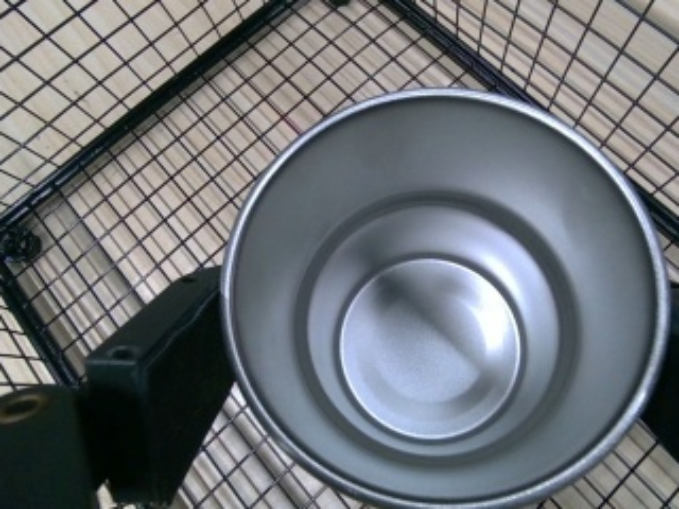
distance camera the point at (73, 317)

The camera is 19.2 centimetres from the point at (73, 317).

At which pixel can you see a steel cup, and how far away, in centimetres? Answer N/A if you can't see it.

(446, 295), 10.4 centimetres

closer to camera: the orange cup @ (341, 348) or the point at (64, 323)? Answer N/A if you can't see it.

N/A

